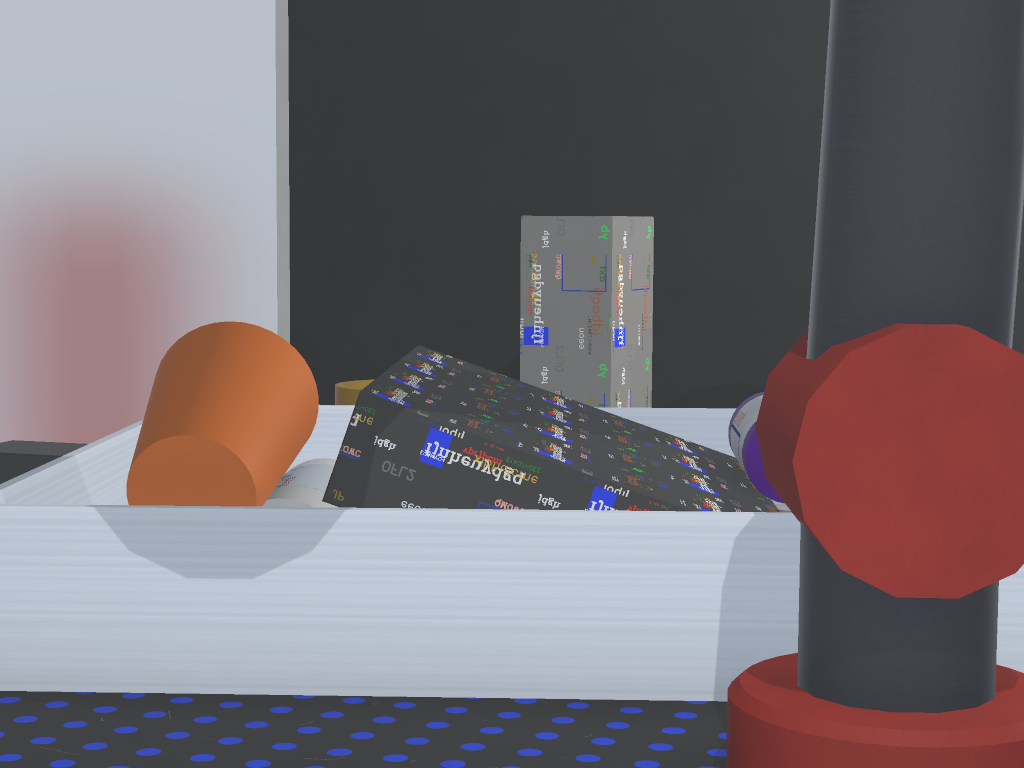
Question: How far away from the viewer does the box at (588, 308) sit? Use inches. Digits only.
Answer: 46.9

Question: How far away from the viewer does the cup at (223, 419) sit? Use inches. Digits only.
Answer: 29.1

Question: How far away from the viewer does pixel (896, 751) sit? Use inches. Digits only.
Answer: 20.7

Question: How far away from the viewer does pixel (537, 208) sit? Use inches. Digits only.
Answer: 55.8

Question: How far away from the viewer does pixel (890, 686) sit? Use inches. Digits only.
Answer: 21.6

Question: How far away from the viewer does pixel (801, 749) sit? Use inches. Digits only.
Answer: 21.3

